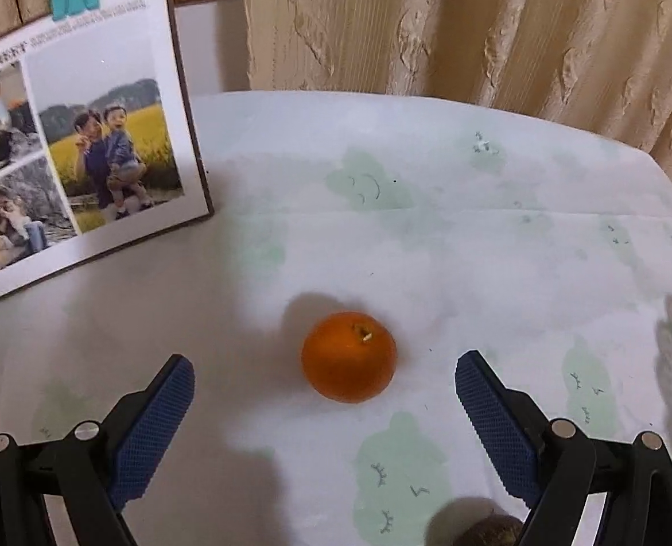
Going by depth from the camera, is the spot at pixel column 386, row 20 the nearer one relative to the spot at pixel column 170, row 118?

No

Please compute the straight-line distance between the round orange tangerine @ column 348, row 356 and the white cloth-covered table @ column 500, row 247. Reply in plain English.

The distance is about 13.7cm.

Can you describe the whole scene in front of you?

An orange citrus fruit rests near the middle of a surface covered in a white cloth printed with pale green shapes, some with little sleepy faces. A white-bordered photo collage, including a picture of an adult holding a child by a yellow field, is at the upper left, and beige textured fabric hangs behind the surface. My gripper's black fingers with blue pads reach in from the lower left and right, and part of a round dark brown object shows at the bottom edge.

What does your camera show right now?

A small orange citrus fruit with a bit of stem sits on a white cloth with green patches, between the two blue-padded fingers of my gripper.

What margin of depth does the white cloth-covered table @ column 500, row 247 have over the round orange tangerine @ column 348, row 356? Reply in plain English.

Roughly 7.9cm farther from the camera.

